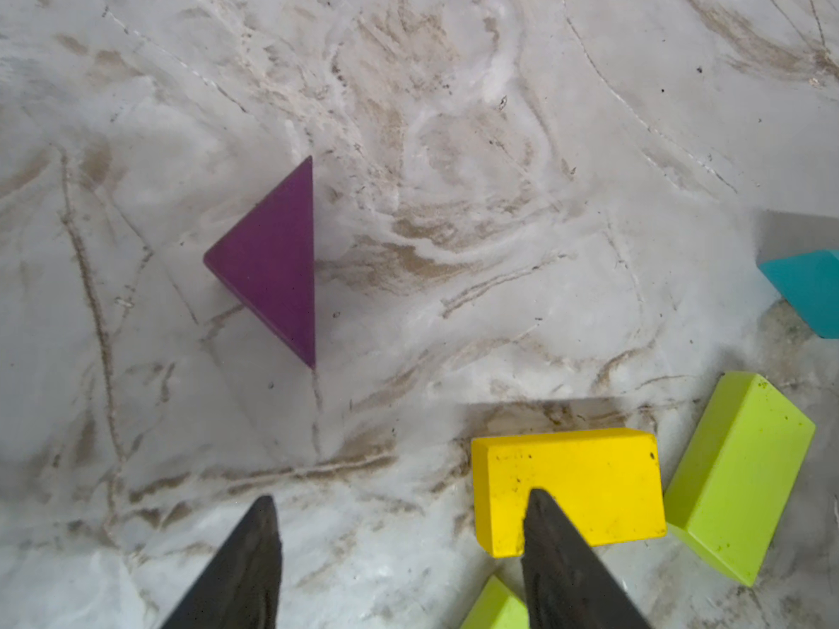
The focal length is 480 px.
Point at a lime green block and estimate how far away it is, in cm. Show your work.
Pixel: (735, 475)
Endpoints: (702, 557), (771, 385)
Apparent span = √((771 - 702)² + (557 - 385)²) = 185 px
Real span ≈ 6.1 cm
Distance = focal length × real span / apparent span = 480 × 6.1 / 185 = 15.8 cm
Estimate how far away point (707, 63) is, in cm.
21.4
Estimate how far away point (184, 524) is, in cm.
13.9
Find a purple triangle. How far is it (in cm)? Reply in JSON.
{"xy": [259, 261], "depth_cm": 12.9}
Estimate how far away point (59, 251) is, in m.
0.146
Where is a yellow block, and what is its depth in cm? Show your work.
Pixel: (599, 473)
Endpoints: (474, 498), (661, 486)
Apparent span = √((661 - 474)² + (498 - 486)²) = 187 px
Real span ≈ 6.3 cm
Distance = focal length × real span / apparent span = 480 × 6.3 / 187 = 16.2 cm
